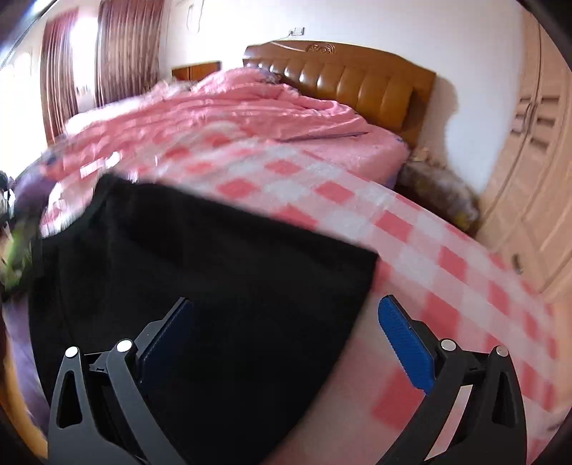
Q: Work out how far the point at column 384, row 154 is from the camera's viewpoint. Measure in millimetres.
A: 901 millimetres
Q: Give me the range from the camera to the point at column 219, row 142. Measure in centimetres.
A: 48.0 centimetres
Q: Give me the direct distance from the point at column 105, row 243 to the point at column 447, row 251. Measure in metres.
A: 0.427 metres
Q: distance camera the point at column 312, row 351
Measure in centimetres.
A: 13.1 centimetres
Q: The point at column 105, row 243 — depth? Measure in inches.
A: 6.0 inches
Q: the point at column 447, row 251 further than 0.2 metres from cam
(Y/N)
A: Y
